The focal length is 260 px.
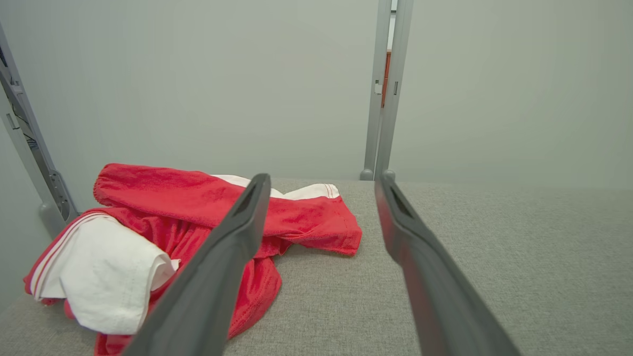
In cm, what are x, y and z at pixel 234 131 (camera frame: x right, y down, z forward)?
(-23.9, -13.5, 75.1)

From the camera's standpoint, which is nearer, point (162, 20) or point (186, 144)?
point (162, 20)

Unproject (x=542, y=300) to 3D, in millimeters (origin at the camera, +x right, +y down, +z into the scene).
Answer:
(216, 118, 245)

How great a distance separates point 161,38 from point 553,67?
1.02 metres

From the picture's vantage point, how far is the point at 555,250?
0.30 m

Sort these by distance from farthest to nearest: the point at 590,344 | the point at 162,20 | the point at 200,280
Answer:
the point at 162,20 > the point at 590,344 > the point at 200,280

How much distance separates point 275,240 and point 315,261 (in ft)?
0.16

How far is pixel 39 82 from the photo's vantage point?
0.67m

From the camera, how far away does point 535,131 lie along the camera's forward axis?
73.7 cm

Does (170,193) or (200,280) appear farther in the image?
(170,193)

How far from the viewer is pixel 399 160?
79.0 cm

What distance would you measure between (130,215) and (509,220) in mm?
464

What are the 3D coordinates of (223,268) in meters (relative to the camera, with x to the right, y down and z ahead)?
(-0.024, 0.024, 0.068)

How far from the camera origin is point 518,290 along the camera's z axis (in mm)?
255

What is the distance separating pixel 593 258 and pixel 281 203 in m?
0.37

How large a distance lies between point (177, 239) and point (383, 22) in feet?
2.14

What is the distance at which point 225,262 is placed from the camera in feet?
0.23

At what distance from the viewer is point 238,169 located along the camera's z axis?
2.629 feet

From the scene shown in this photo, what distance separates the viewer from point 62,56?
64.6cm

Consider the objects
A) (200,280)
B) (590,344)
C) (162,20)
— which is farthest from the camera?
(162,20)

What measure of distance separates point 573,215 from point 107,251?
56.8 centimetres

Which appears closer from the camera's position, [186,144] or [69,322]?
[69,322]

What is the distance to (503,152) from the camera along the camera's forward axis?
30.28 inches
